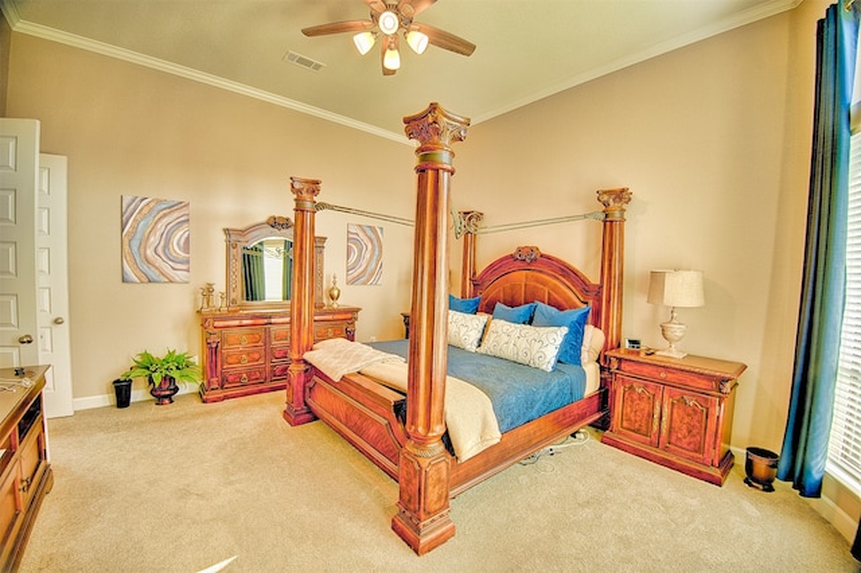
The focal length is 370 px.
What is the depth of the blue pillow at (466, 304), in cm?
436.3
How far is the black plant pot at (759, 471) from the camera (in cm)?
251.0
